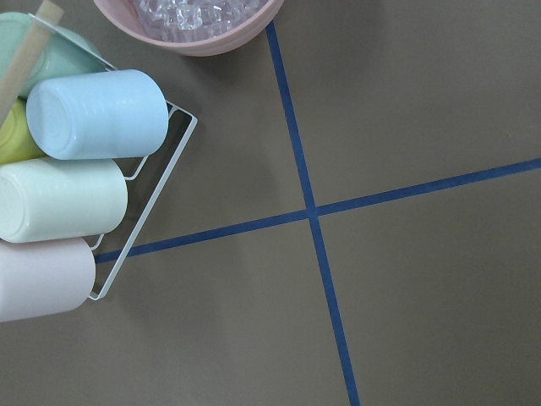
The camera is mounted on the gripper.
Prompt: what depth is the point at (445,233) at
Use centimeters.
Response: 39.4

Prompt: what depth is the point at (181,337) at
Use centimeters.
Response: 42.4

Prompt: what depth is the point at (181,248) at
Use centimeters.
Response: 42.5

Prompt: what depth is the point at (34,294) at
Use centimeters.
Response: 29.7

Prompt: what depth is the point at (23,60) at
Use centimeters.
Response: 26.8

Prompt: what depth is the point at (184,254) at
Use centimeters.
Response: 42.5

